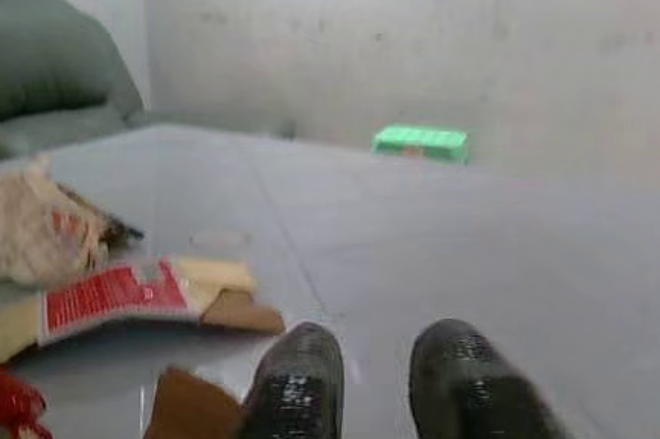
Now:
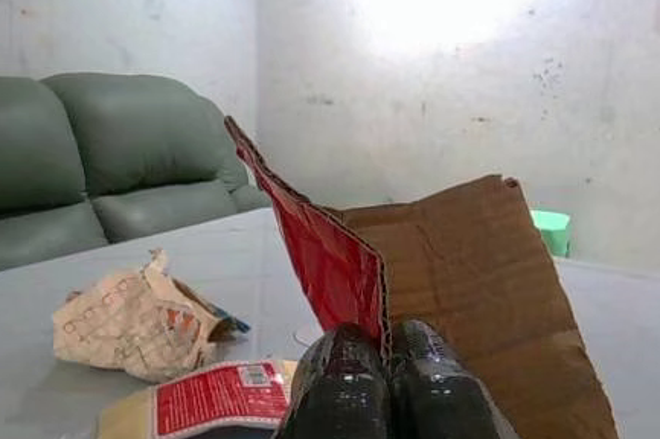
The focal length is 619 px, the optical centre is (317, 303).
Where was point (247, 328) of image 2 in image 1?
[141, 236]
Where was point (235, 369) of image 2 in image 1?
[128, 270]
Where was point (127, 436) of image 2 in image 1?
[16, 337]
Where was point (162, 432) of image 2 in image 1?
[53, 329]
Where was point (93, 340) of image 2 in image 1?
out of view
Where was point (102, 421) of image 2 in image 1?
out of view
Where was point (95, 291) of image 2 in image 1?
out of view
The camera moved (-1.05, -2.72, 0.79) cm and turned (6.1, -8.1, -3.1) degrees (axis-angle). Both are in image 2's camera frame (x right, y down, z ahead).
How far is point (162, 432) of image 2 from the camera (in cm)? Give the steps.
In image 1: (53, 329)
Lens distortion: small
With the camera's turn undone = (53, 329) rotated by (-6.1, 8.1, 3.1) degrees = (147, 381)
Shift in y = 381 - 432 = -51 px
Pixels from centre = 381 - 303 = 78 px
Depth = (focal length · move down - pixels from centre · move ahead) / shift = (619 · (-2.72) - 78 · 0.79) / (-51) = (-1683.68 - 61.62) / (-51) = -1745.3 / (-51) = 34.2 cm
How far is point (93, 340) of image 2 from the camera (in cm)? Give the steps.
In image 1: out of view, so can't triangulate
Estimated depth ≈ 42.5 cm
